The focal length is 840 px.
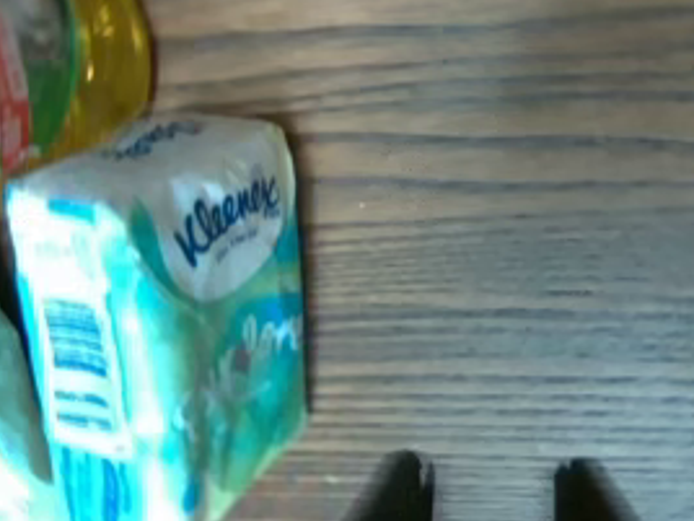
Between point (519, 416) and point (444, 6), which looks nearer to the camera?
point (444, 6)

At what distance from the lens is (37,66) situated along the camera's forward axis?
15.3 cm

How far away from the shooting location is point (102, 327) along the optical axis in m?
0.15

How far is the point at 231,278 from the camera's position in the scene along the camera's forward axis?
15.9 cm

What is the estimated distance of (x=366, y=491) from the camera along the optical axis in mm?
210

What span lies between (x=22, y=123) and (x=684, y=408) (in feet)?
0.46

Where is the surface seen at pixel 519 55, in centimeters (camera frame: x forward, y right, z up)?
(15.6, 3.3, 3.9)

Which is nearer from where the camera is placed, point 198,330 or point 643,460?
point 198,330

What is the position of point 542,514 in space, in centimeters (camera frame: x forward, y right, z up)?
(19.7, 4.6, -6.0)

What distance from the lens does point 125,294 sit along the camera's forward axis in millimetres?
142

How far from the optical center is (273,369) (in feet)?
0.59

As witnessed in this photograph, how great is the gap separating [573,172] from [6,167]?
0.329 feet

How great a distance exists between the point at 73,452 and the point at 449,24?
0.10 meters

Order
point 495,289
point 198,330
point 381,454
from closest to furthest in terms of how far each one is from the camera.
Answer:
point 198,330 < point 495,289 < point 381,454

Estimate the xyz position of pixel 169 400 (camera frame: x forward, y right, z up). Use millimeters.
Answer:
(152, -28, -23)

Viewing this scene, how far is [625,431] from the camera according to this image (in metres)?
0.18

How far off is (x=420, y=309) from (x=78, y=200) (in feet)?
0.25

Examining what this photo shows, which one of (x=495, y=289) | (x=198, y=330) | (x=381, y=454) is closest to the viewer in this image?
(x=198, y=330)

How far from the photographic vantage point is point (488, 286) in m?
0.18

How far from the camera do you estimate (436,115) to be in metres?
0.17

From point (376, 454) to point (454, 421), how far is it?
2.2 cm

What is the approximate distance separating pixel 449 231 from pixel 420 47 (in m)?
0.04

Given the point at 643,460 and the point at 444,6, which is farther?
the point at 643,460
